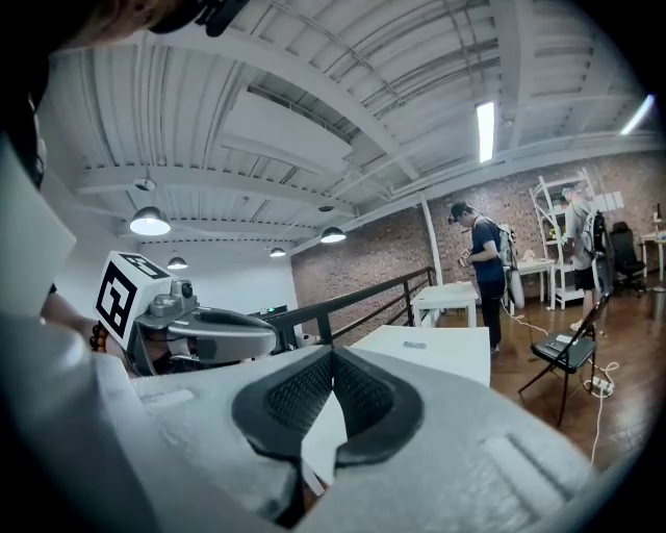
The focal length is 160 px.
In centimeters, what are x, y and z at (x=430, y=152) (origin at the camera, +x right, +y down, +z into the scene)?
(168.1, -202.8, 215.0)

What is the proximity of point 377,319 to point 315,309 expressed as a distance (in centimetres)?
337.0

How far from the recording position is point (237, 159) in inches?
68.84

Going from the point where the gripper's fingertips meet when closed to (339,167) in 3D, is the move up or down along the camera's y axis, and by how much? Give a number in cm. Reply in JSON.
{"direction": "up", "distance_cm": 146.1}

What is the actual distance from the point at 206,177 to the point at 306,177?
5.313ft

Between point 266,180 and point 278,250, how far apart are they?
2491 millimetres

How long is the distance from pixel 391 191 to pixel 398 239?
109.0 centimetres

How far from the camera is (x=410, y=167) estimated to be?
223.8 cm

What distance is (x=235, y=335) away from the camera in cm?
11.2

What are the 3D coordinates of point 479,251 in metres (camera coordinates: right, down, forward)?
(1.351, -0.154, 1.163)

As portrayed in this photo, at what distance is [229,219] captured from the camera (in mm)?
3378

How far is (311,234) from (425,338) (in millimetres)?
4830

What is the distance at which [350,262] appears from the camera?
4.397 m

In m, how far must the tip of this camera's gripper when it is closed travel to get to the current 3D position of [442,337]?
0.743

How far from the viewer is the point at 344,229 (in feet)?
14.300

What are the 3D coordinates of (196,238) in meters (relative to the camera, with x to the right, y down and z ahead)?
(-4.275, -0.894, 3.906)

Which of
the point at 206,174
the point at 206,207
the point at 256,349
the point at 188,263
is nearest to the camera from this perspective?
the point at 256,349

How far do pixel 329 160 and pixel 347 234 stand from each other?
263.2 cm

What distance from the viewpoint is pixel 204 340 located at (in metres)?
0.099

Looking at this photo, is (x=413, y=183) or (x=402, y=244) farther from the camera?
(x=402, y=244)

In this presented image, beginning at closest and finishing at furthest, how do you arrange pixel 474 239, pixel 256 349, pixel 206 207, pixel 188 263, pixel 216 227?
1. pixel 256 349
2. pixel 474 239
3. pixel 206 207
4. pixel 216 227
5. pixel 188 263

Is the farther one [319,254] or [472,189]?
[319,254]

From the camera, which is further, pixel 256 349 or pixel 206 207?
pixel 206 207

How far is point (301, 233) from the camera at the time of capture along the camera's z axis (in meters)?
4.841

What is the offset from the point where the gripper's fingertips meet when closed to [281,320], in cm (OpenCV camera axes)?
(-25.4, 20.4, 62.4)

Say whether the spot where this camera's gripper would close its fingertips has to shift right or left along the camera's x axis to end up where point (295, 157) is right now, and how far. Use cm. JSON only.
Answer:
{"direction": "left", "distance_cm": 50.3}

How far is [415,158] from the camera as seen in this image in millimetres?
2329
